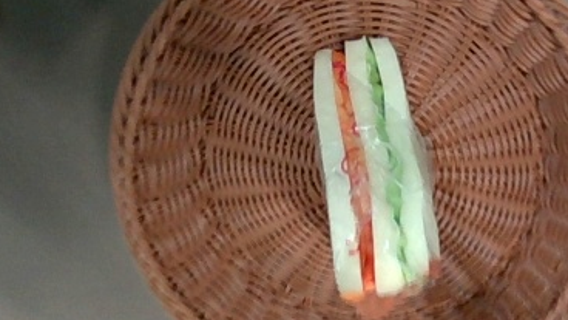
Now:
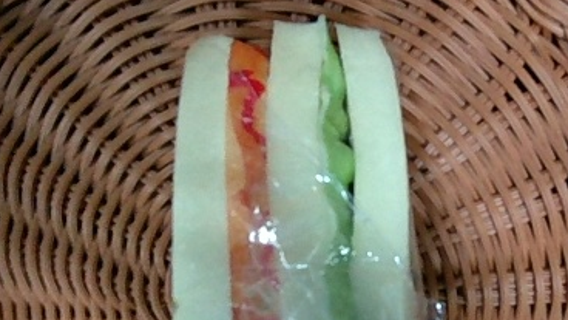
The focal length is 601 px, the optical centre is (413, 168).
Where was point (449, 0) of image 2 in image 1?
[434, 18]
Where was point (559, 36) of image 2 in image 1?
[484, 26]
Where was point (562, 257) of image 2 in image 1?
[504, 128]
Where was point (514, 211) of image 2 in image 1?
[477, 108]
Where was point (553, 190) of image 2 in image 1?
[494, 97]
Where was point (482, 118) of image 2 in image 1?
[456, 68]
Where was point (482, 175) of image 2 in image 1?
[460, 94]
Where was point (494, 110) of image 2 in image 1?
[462, 64]
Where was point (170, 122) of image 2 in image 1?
[311, 94]
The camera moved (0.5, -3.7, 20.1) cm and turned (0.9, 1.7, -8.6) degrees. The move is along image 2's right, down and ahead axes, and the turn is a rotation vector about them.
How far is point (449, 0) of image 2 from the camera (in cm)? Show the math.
Match in image 1: (434, 18)
Lens distortion: small
Without the rotation = (434, 18) rotated by (-0.9, -1.7, 8.6) degrees = (438, 32)
Parallax in y = 32 - 0 = 32 px
Pixels from centre = 32 - 168 = -136 px
Depth = (focal length * move down - pixels from centre * move ahead) / parallax = (601 * (-3.7) - (-136) * 20.1) / 32 = (-2223.7 - (-2733.6)) / 32 = 509.9 / 32 = 15.9 cm
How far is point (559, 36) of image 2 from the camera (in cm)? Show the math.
Match in image 1: (484, 26)
Lens distortion: small
Without the rotation = (484, 26) rotated by (-0.9, -1.7, 8.6) degrees = (485, 47)
Parallax in x = 485 - 559 = -74 px
Pixels from centre = 485 - 413 = 72 px
Depth = (focal length * move right - pixels from centre * move ahead) / parallax = (601 * 0.5 - 72 * 20.1) / (-74) = (300.5 - 1447.2) / (-74) = -1146.7 / (-74) = 15.5 cm
